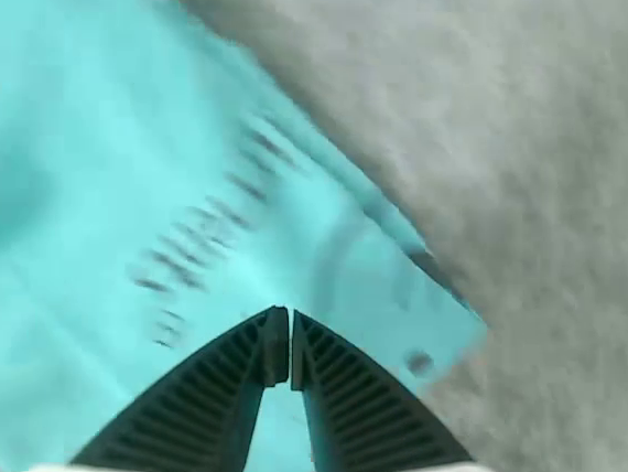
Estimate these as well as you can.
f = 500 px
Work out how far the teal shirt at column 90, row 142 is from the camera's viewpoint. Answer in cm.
15.3 cm
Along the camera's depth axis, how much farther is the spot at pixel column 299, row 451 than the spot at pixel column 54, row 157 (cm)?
4.0 cm
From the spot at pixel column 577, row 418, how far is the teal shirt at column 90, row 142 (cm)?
20.6 cm
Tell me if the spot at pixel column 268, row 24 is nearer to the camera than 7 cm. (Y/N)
N
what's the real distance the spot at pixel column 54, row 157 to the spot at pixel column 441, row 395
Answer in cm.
15.8 cm
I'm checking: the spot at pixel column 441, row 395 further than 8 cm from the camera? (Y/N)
Y
